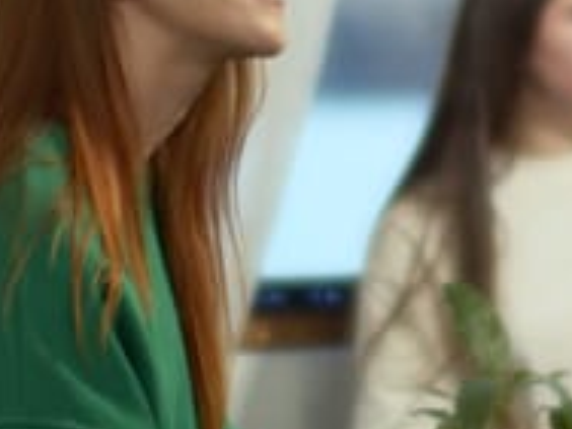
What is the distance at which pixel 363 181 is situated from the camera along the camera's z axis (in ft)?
12.5

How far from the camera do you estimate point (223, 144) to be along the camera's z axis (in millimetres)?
2370

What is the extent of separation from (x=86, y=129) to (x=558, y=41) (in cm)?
141

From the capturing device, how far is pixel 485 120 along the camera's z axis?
3488 millimetres

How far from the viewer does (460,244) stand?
343cm

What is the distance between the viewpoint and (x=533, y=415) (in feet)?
11.1

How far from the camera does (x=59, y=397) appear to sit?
2.06 m

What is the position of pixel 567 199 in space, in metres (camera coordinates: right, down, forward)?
(0.33, -0.02, 3.51)

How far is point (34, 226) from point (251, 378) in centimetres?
153

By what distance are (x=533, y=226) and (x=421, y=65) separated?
41 centimetres

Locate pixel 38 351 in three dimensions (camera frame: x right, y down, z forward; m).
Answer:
(-0.17, 0.09, 2.06)

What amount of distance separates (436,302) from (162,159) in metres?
1.10

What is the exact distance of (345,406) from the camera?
3687 mm

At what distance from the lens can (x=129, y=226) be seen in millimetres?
2165

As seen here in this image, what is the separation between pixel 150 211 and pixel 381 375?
3.68 feet

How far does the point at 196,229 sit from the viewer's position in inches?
92.1

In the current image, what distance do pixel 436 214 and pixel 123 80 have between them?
4.18 feet

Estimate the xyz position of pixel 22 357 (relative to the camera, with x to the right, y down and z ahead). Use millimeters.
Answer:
(-180, 98, 2058)
